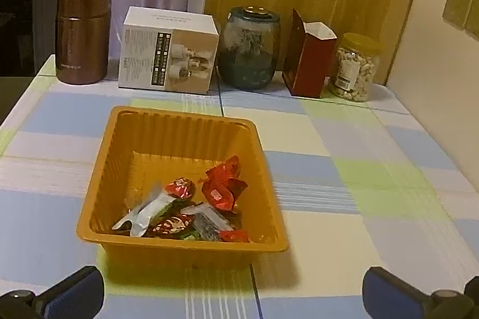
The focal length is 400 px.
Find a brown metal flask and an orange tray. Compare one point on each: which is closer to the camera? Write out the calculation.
Brown metal flask: at (82, 0), depth ≈ 66.2 cm
Orange tray: at (148, 150), depth ≈ 59.4 cm
Comparison: 59.4 < 66.2
Answer: orange tray
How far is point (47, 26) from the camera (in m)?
0.937
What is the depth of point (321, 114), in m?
0.807
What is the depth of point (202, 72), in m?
0.767
